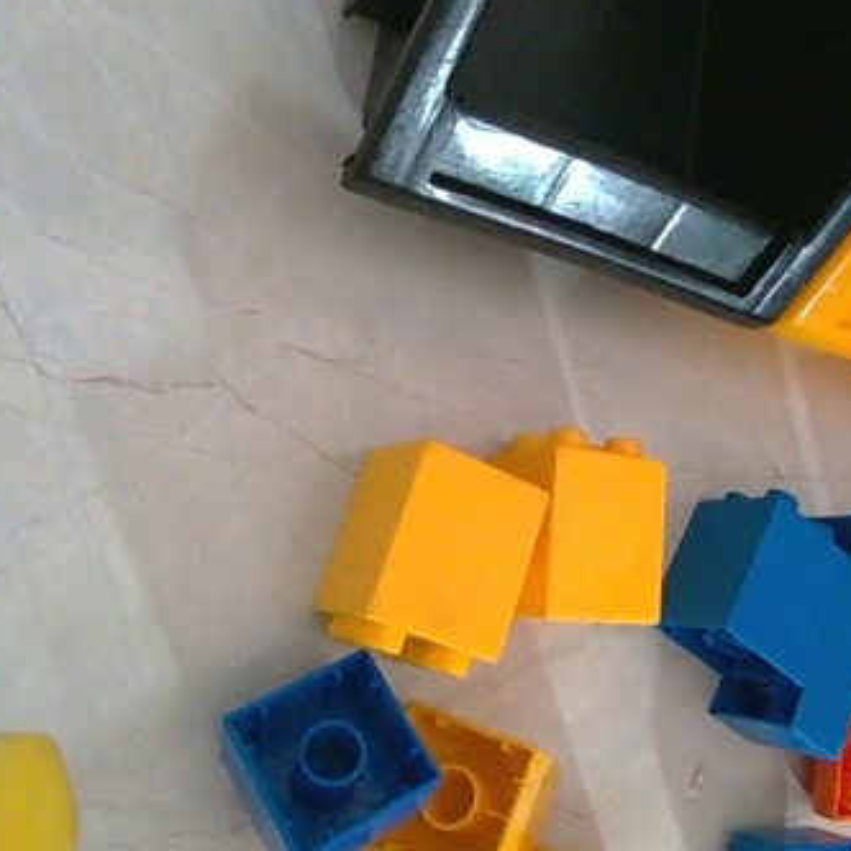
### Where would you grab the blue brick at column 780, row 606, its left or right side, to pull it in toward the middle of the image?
left

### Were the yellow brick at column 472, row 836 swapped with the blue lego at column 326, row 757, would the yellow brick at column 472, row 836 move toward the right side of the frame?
no

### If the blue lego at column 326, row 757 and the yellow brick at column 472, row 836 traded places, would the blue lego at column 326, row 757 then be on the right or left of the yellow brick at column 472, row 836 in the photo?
right

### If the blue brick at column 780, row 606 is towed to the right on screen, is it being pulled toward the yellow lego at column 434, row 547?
no

